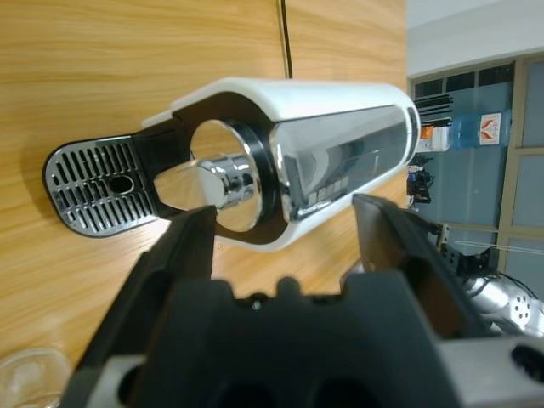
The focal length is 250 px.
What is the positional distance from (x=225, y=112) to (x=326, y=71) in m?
0.43

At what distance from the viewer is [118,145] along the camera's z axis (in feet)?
0.74

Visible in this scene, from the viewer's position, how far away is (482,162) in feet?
7.28

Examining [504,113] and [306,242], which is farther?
[504,113]

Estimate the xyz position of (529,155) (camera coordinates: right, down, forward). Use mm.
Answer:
(2044, -523, 1994)

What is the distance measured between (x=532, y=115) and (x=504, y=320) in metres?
2.37

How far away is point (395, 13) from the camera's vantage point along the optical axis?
2.294 ft

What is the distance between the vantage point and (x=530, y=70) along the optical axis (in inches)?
70.50

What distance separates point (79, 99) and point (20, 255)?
14.2cm

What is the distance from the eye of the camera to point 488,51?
5.320 feet

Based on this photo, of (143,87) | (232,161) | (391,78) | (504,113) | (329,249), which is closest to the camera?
(232,161)

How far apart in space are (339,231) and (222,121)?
0.51 metres

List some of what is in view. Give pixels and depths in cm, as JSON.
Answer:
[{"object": "chrome spout", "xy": [225, 186], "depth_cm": 13.5}, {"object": "white coffee machine", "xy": [289, 162], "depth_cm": 13.6}, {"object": "grey drip grille", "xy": [98, 188], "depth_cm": 21.9}]

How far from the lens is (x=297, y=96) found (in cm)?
14.1

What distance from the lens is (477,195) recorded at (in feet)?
7.65

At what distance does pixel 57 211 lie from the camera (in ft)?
0.66

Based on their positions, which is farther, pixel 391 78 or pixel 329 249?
pixel 391 78

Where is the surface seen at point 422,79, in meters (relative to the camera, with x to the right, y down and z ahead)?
(1.284, -1.256, 2.234)
